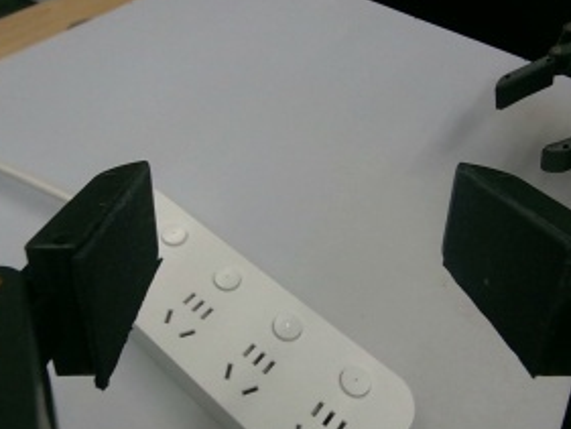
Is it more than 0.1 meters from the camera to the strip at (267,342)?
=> Yes
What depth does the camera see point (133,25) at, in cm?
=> 44.4 centimeters
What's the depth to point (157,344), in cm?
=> 21.5 centimeters
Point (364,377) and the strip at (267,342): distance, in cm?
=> 5.0 centimeters
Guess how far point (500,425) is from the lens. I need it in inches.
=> 9.4 inches
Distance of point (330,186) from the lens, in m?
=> 0.332 meters
